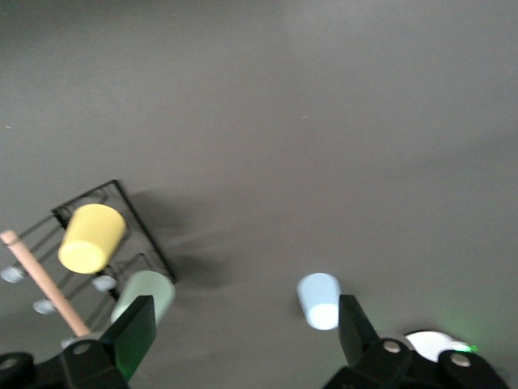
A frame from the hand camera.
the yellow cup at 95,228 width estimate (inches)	3
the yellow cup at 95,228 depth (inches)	17
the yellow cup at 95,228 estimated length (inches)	4
